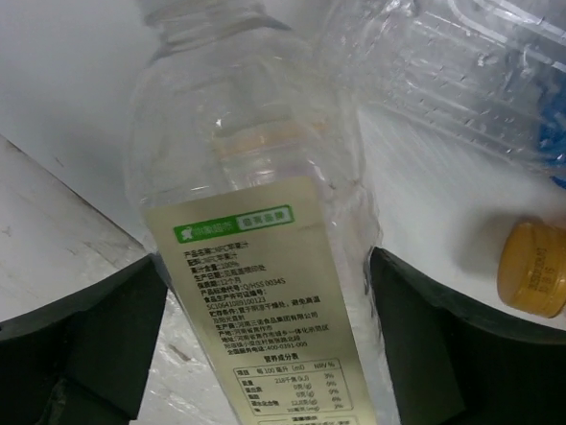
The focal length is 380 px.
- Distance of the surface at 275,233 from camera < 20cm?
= Yes.
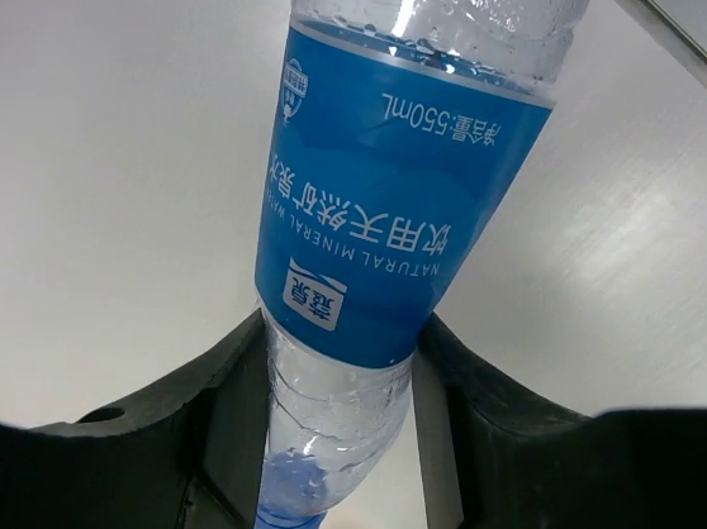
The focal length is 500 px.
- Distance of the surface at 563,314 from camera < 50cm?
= Yes.
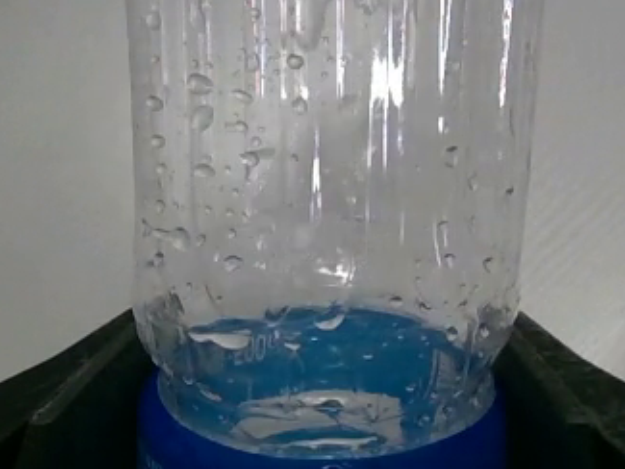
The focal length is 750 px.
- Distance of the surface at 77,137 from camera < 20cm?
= No.
